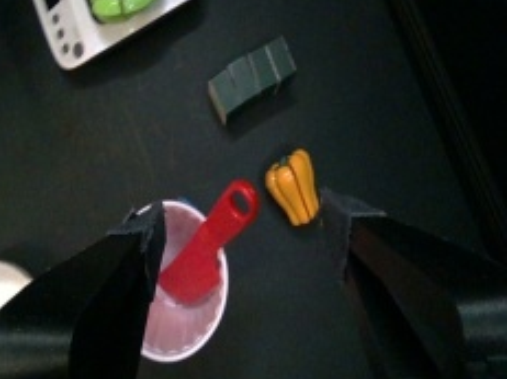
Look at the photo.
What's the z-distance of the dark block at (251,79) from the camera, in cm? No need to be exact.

about 39 cm

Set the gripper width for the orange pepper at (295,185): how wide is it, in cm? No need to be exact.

about 5 cm

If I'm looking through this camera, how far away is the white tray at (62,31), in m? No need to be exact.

about 0.39 m

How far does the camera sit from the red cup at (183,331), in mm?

about 315 mm

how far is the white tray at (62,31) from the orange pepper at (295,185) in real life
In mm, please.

about 295 mm

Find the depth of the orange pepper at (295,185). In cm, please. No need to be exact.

about 37 cm

